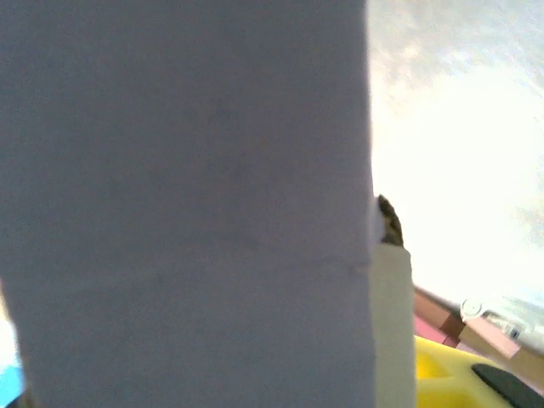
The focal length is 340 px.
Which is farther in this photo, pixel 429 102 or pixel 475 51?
pixel 429 102

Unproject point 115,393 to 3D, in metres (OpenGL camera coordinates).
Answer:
(-0.023, -0.028, -0.049)

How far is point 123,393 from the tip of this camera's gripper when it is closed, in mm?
49

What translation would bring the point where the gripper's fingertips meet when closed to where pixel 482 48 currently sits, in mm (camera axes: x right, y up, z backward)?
(57, 78, 2)

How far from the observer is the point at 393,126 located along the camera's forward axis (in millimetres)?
158

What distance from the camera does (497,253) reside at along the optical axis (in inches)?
9.02

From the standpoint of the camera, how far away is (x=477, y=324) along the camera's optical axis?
1.209ft

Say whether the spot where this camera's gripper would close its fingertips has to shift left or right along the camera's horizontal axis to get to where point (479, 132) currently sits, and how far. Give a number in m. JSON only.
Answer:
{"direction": "right", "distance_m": 0.077}

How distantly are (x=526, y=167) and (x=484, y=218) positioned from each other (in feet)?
0.238

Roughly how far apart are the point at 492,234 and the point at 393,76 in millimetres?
137

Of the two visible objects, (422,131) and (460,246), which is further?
(460,246)

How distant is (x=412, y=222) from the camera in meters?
0.286

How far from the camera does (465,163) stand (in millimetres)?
149

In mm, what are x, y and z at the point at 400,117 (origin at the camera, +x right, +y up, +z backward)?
(59, 39, -147)

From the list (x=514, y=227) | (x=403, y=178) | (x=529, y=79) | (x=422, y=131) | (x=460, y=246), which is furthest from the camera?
(x=460, y=246)

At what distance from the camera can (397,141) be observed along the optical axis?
0.557 ft

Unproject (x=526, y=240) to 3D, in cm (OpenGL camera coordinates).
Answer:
(14.3, -2.0, -18.3)

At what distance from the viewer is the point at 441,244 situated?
294mm

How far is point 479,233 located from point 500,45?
16.2 cm

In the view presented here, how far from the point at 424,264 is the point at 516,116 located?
0.360m

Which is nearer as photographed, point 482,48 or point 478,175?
point 482,48

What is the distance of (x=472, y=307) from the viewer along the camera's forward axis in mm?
377

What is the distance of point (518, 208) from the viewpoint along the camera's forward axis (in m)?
0.157

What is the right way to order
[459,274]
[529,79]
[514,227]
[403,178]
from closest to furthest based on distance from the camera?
[529,79] → [514,227] → [403,178] → [459,274]

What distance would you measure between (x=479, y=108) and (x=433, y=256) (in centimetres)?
28.0

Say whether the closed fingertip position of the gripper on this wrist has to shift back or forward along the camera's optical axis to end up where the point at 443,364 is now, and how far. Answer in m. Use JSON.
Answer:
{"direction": "back", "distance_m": 0.029}
